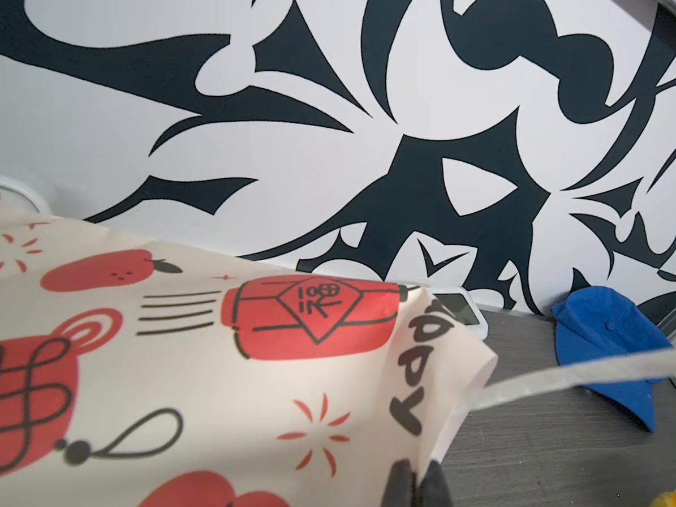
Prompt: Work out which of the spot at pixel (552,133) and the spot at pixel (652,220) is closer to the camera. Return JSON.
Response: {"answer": "spot at pixel (552,133)"}

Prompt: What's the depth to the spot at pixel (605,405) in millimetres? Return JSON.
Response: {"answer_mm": 455}

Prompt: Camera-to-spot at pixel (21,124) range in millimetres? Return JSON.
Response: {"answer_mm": 379}

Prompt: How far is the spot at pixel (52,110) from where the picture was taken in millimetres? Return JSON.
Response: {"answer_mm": 375}

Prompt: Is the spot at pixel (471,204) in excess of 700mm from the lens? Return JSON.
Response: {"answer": false}

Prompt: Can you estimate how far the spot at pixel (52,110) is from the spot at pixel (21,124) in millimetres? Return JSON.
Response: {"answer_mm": 28}

